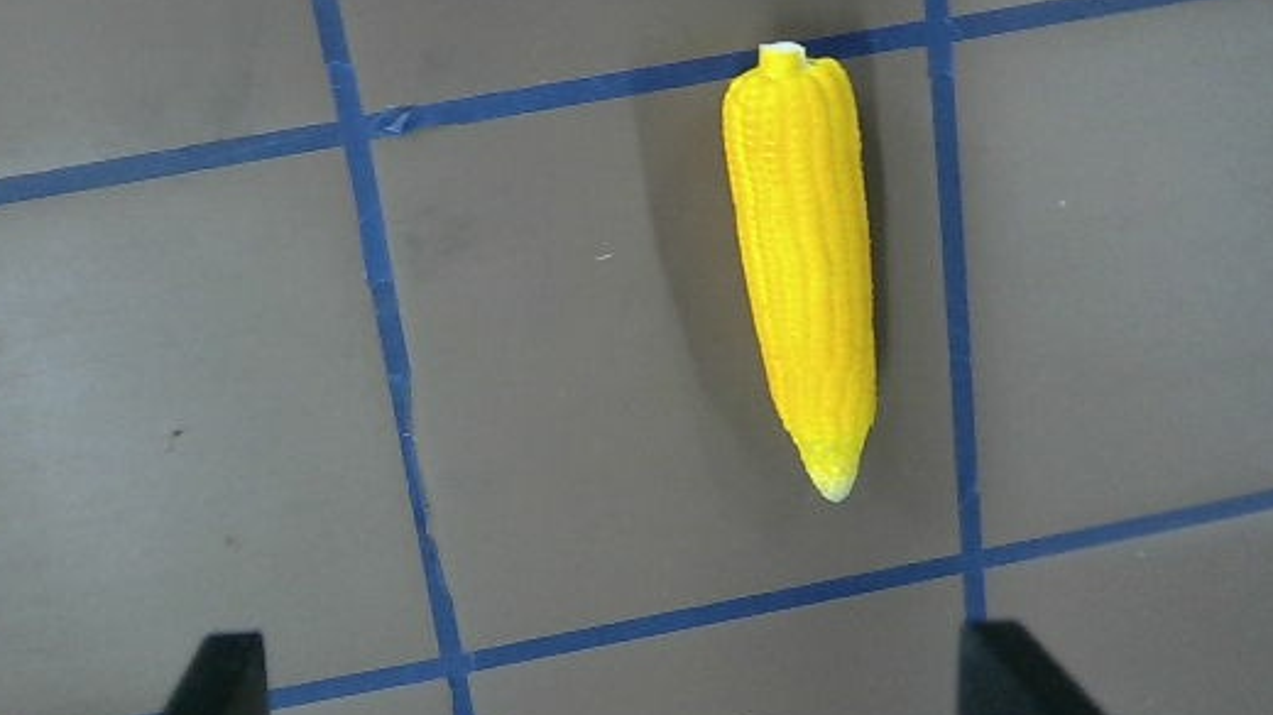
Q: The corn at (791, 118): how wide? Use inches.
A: Roughly 1.8 in.
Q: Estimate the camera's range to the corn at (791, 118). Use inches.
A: Roughly 16.1 in.
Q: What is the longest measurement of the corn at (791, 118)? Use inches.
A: Roughly 7.2 in.
